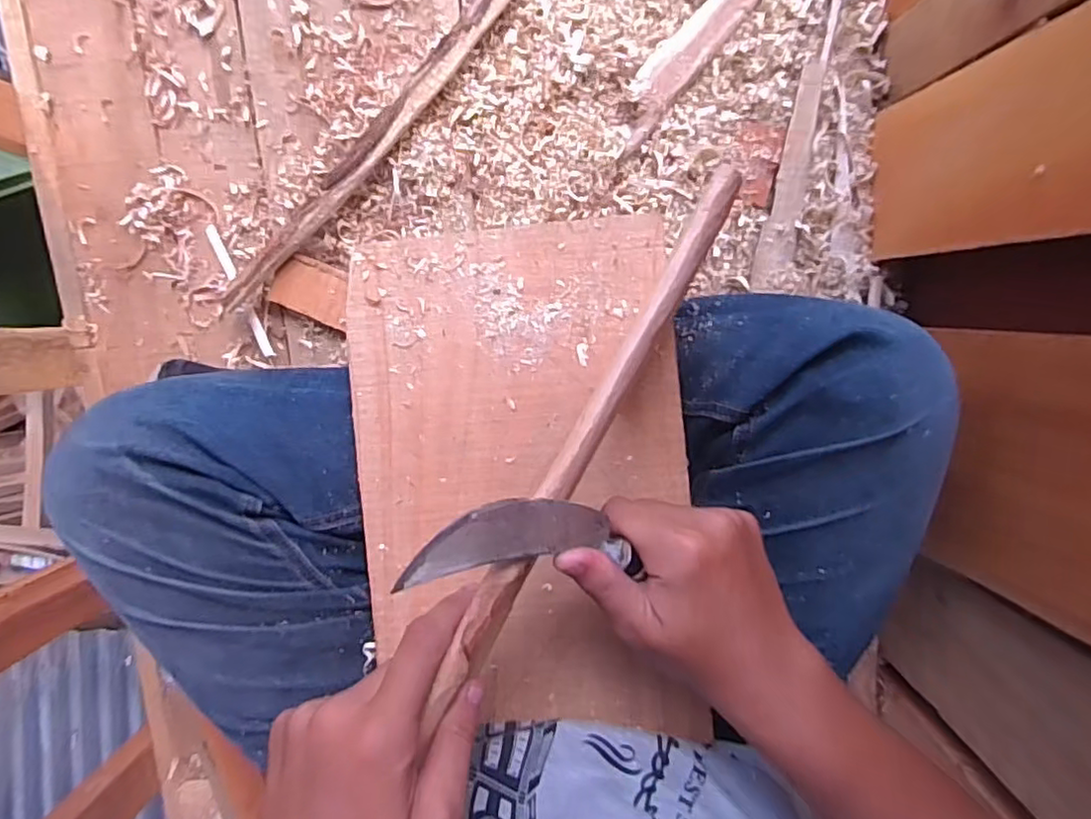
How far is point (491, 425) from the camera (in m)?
0.38
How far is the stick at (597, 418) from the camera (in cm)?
26.4
